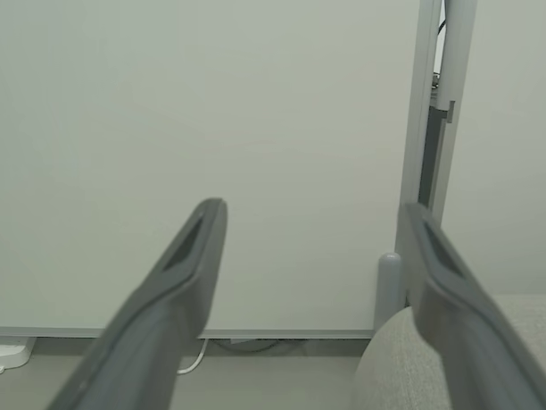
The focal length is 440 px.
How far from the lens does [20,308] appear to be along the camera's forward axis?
2.741 feet

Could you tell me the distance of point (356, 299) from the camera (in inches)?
30.75

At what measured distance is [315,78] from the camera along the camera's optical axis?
0.631m

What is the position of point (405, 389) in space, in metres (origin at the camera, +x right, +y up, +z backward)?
(0.110, -0.153, -0.357)

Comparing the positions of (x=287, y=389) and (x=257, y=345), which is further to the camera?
(x=257, y=345)

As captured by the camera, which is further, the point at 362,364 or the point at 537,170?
the point at 537,170

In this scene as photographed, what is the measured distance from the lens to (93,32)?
24.85 inches

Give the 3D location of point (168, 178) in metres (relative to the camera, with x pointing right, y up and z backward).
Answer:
(-0.165, 0.043, -0.712)

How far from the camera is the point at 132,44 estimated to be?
0.634 metres

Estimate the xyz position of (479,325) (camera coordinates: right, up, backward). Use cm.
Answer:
(3.4, -2.0, -6.9)

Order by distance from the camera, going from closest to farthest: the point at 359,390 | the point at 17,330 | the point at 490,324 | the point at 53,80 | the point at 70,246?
the point at 490,324 → the point at 359,390 → the point at 53,80 → the point at 70,246 → the point at 17,330

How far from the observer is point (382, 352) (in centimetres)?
42.4

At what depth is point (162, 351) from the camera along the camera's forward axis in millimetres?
76

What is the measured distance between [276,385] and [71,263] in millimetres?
417

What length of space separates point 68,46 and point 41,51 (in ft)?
0.135

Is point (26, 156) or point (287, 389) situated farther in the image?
point (287, 389)

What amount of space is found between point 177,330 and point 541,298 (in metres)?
0.475

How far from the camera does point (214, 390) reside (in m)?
0.799

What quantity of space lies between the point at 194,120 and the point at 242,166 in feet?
0.330

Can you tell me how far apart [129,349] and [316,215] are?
656 mm

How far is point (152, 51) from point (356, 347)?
2.161 feet

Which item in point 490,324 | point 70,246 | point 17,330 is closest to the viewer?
point 490,324

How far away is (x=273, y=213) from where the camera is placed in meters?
0.724
